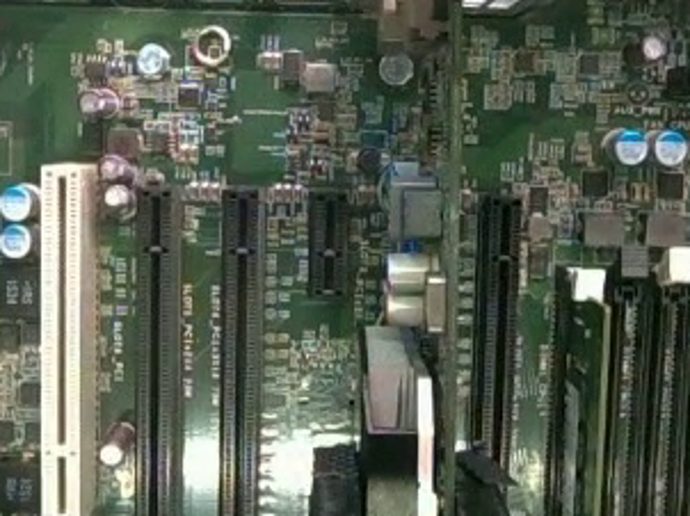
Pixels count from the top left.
camera to the motherboard at 215,129 distance pls
Answer in centimetres. A rough figure will do. Return JSON.

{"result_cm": 22}

Say whether the point at 142,414 is located less than 40 centimeters from the camera that shot this. Return JSON.

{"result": true}

Need depth of the point at 10,39 from the camera. Answer in centimetres. A rough figure will do. Return JSON.

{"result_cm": 21}

